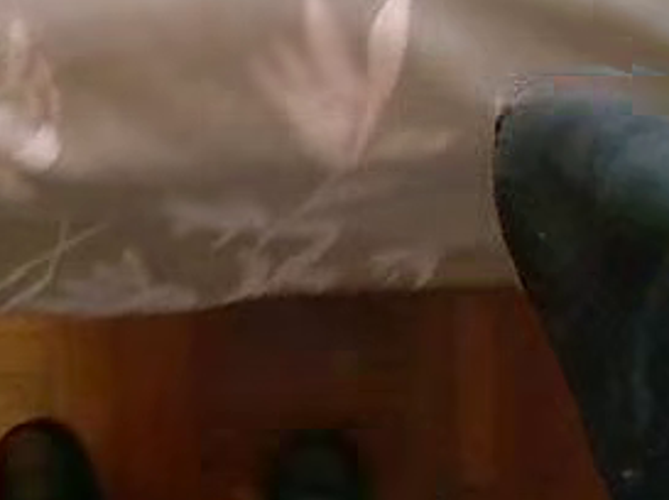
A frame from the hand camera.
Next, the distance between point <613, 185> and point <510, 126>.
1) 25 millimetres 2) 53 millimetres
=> 1) 25 millimetres
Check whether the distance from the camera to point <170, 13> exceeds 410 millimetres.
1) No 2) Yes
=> 1) No
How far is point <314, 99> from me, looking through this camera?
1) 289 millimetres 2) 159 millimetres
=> 1) 289 millimetres
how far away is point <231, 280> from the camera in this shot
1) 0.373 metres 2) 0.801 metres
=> 1) 0.373 metres
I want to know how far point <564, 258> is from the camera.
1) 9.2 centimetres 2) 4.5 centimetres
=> 1) 9.2 centimetres
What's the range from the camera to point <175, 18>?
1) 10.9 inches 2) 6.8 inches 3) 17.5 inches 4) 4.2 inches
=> 1) 10.9 inches
